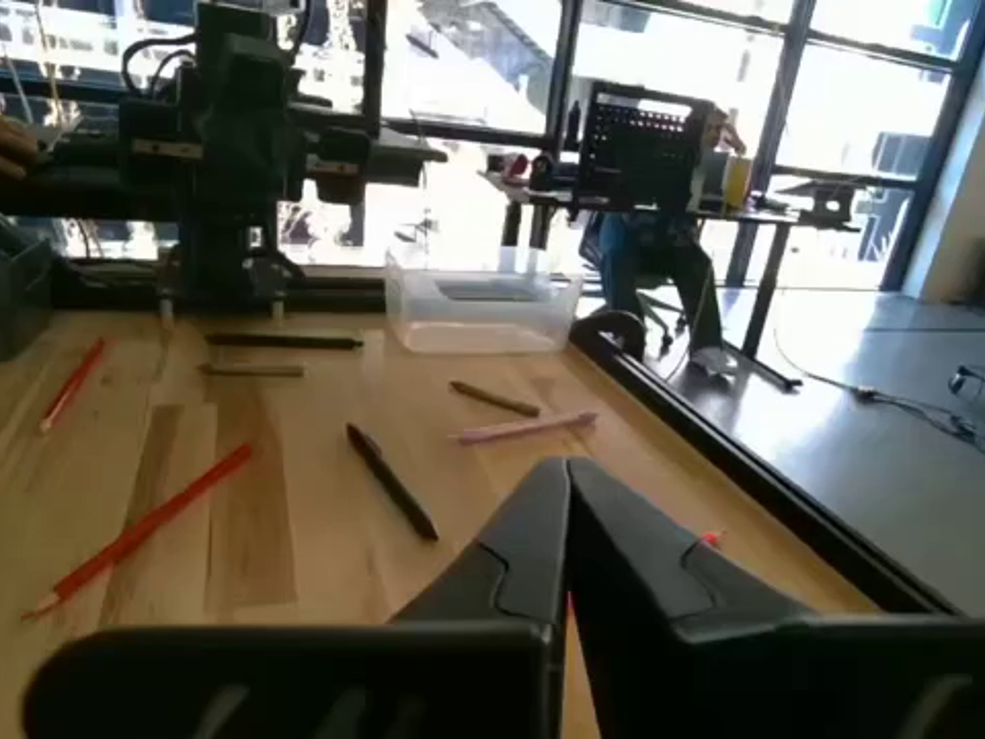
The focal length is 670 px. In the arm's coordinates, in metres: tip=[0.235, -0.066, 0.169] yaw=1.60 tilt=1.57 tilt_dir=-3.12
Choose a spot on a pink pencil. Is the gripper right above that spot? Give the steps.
Pink pencil: at (511, 430)
Spot straight below the gripper: below the picture
Offset right in the picture ~ 0.018 m
Offset up in the picture ~ 0.384 m
Picture right, in the arm's axes = (cos(yaw), sin(yaw)) = (cos(1.60), sin(1.60)) = (-0.029, 1.000)
Picture up, in the arm's axes = (-sin(yaw), cos(yaw)) = (-1.000, -0.029)
Move = offset right * picture right + offset up * picture up = 0.018 * (-0.029, 1.000) + 0.384 * (-1.000, -0.029) = (-0.385, 0.007) m
Target = tip + move = (0.235, -0.066) + (-0.385, 0.007) = (-0.150, -0.059) m
Distance to move = sqrt((-0.385)**2 + 0.007**2) = 0.385 m
Lined up (within 0.02 m)? 0.385 >= 0.02, so no
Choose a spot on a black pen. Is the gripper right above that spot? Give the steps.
Black pen: at (362, 442)
Spot straight below the gripper: below the picture
Offset right in the picture ~ -0.091 m
Offset up in the picture ~ 0.334 m
Picture right, in the arm's axes = (cos(yaw), sin(yaw)) = (cos(1.60), sin(1.60)) = (-0.029, 1.000)
Picture up, in the arm's axes = (-sin(yaw), cos(yaw)) = (-1.000, -0.029)
Move = offset right * picture right + offset up * picture up = -0.091 * (-0.029, 1.000) + 0.334 * (-1.000, -0.029) = (-0.331, -0.101) m
Target = tip + move = (0.235, -0.066) + (-0.331, -0.101) = (-0.096, -0.167) m
Distance to move = sqrt((-0.331)**2 + (-0.101)**2) = 0.346 m
Lined up (within 0.02 m)? 0.346 >= 0.02, so no
